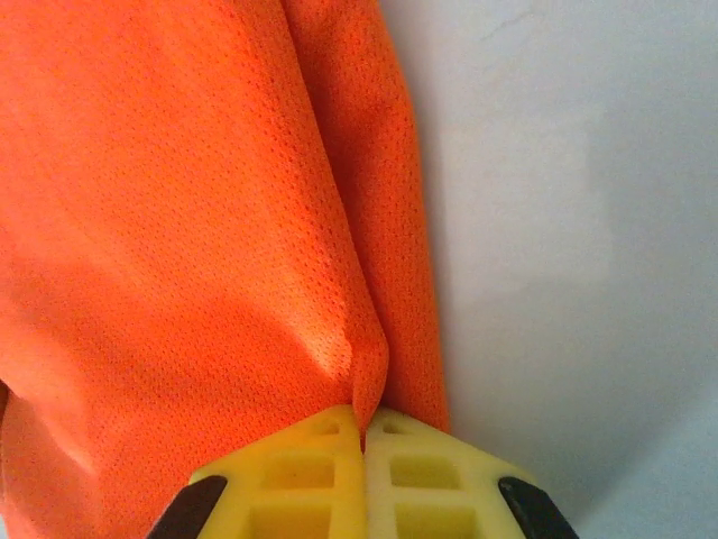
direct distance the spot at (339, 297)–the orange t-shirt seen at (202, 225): 4.3 cm
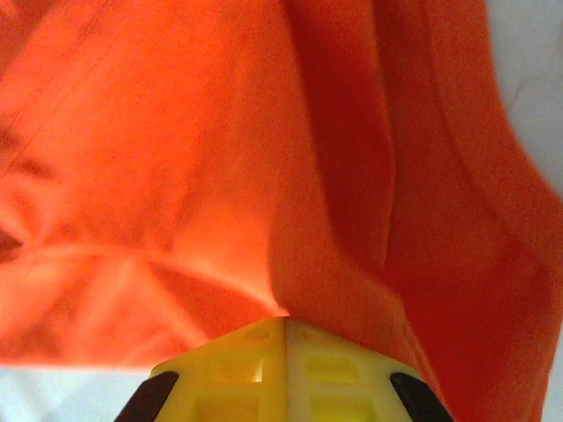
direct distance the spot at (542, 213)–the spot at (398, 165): 4.1 cm
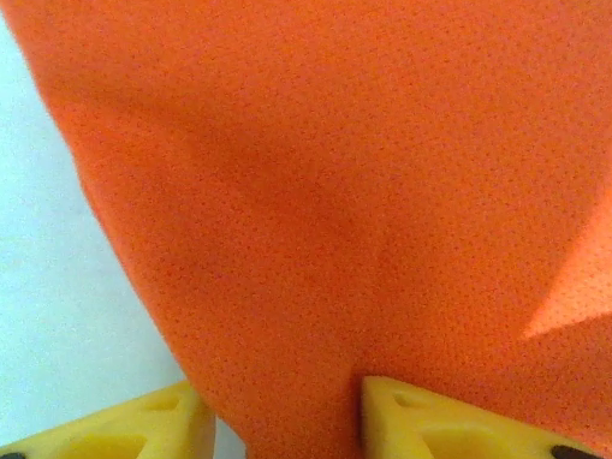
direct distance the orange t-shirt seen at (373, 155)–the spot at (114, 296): 6.3 cm
